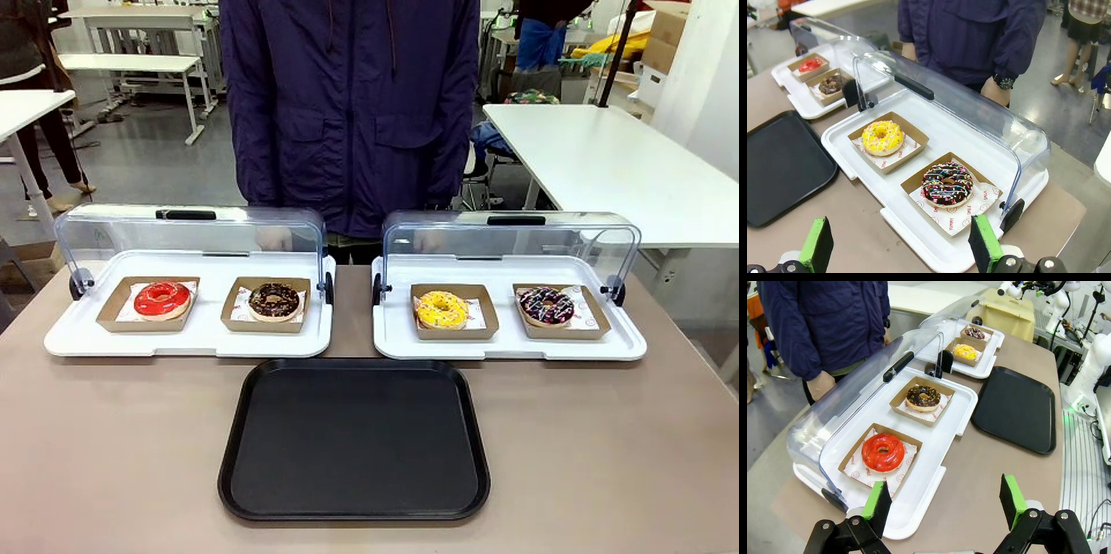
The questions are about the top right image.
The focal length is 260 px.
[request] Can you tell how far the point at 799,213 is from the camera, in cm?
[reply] 46.0 centimeters
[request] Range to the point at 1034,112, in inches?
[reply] 82.1 inches
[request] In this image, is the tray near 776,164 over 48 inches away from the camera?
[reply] No
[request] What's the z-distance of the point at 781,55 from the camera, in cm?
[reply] 286.9 centimeters
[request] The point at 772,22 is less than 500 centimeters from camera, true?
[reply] Yes
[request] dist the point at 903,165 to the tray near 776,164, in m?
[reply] 0.319 meters
